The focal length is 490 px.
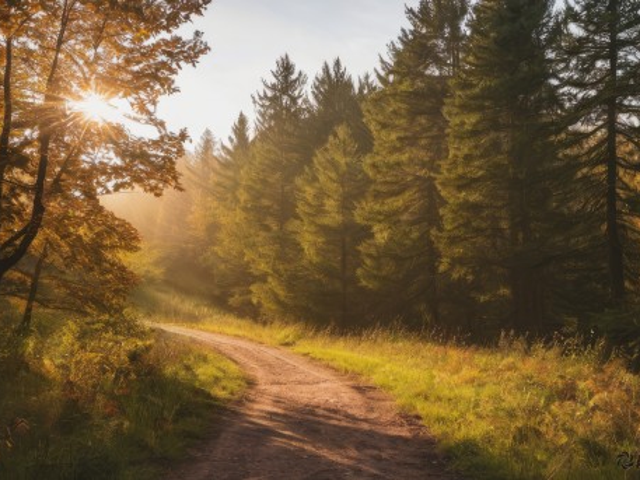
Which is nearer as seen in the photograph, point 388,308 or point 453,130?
point 453,130

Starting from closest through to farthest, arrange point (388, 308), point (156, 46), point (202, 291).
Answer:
point (156, 46) → point (388, 308) → point (202, 291)

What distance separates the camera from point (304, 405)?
10.2m

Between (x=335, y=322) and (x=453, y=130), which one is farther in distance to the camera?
(x=335, y=322)

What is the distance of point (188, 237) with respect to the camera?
51.6 m

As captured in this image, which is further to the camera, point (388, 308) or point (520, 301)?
point (388, 308)

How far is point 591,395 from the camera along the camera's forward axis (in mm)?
8776

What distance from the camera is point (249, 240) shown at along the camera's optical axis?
33.8 meters

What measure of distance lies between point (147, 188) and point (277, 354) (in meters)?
10.2

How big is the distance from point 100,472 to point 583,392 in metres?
7.96

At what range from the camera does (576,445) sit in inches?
260

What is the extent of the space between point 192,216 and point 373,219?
30.2m

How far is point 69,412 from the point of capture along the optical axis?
23.8 ft

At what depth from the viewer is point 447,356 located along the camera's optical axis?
46.4ft

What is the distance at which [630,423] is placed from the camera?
7.13 metres

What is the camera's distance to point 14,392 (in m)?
8.27

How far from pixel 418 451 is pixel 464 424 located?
3.83ft

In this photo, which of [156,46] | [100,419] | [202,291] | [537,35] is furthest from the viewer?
[202,291]

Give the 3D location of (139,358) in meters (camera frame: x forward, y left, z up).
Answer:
(10.30, 3.82, -2.52)

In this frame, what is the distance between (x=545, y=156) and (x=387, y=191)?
7.08 meters

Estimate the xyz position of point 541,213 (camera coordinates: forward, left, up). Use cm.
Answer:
(1945, -890, 107)

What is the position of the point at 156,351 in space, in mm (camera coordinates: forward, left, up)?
(11921, 4009, -2743)

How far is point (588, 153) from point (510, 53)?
612cm
